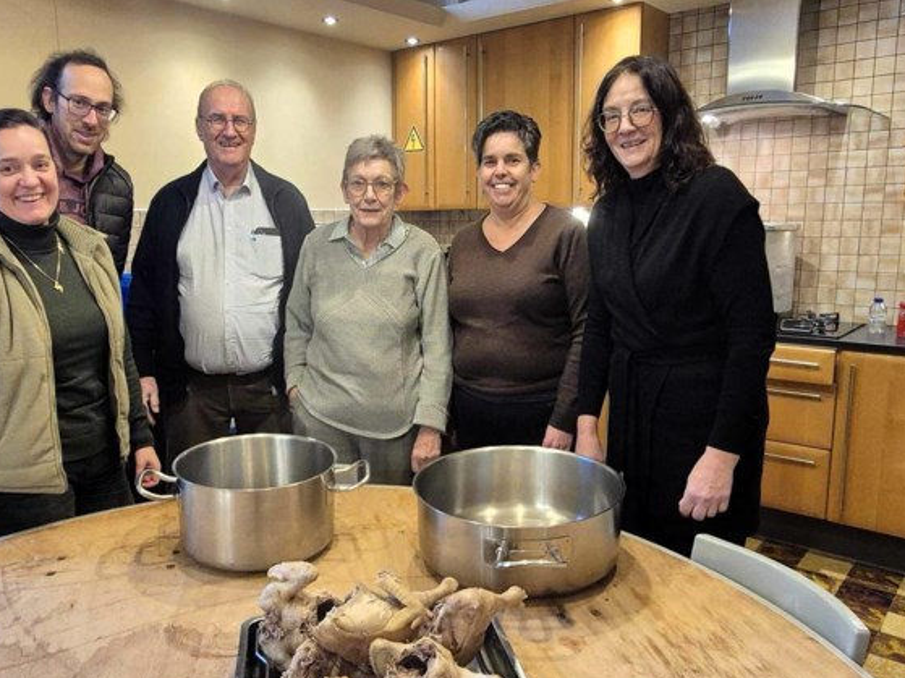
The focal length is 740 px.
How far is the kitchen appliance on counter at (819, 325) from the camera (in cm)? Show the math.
Edges: (776, 324), (861, 326)
Real size ≈ 35.1 cm
Size in the image = sqrt((861 - 776)^2 + (326 - 324)^2) = 85 px
Distance from the camera = focal length * real size / size in the image = 740 * 35.1 / 85 = 305.6 cm
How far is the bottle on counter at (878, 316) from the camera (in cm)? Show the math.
Edges: (880, 295), (875, 333)
Real size ≈ 16.2 cm
Size in the image = sqrt((880 - 875)^2 + (333 - 295)^2) = 38 px
Distance from the camera = focal length * real size / size in the image = 740 * 16.2 / 38 = 315.5 cm
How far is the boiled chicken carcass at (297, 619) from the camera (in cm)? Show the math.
Edges: (316, 566), (258, 646)
Real size ≈ 10.9 cm
Size in the image = sqrt((316 - 258)^2 + (646 - 566)^2) = 99 px
Distance from the camera = focal length * real size / size in the image = 740 * 10.9 / 99 = 81.5 cm
